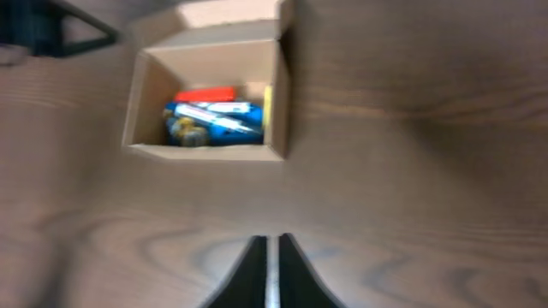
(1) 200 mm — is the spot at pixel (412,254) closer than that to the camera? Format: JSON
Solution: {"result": false}
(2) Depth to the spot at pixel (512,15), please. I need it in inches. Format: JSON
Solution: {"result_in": 15}
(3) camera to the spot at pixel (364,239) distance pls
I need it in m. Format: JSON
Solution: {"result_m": 0.36}
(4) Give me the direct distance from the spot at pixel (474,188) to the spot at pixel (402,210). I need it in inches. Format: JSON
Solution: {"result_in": 4}
